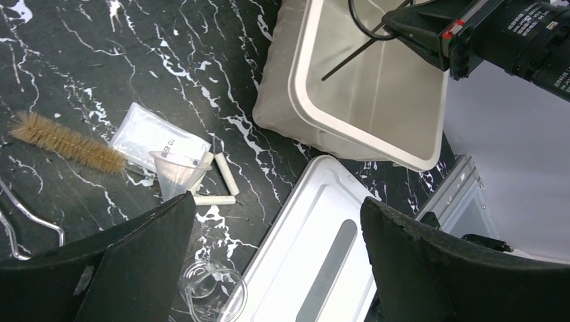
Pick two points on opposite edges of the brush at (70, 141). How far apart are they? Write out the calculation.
Actual size ~ 2.6 cm
Endpoints: (64, 157), (75, 131)
Size in the image = sqrt((75 - 64)**2 + (157 - 131)**2) = 28 px
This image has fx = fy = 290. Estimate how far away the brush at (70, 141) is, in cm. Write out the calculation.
Depth = focal length * actual size / size in the image = 290 * 2.6 / 28 = 26.9 cm
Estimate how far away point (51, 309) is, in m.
0.058
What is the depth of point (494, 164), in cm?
61.7
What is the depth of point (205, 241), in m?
0.342
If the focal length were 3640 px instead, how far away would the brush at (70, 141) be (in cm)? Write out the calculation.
Depth = focal length * actual size / size in the image = 3640 * 2.6 / 28 = 338.0 cm
